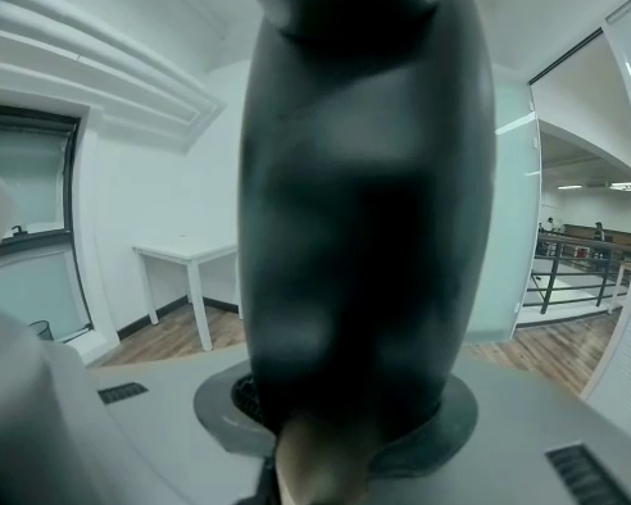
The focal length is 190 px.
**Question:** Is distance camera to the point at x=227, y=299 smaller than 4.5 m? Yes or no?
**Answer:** Yes

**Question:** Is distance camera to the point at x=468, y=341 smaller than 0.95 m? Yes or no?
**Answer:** No

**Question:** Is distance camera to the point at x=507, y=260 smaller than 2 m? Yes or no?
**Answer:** Yes

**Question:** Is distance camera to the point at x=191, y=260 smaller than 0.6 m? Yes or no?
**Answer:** No

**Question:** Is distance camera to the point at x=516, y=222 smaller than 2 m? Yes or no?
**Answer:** Yes

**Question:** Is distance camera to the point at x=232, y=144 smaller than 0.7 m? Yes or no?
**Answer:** No

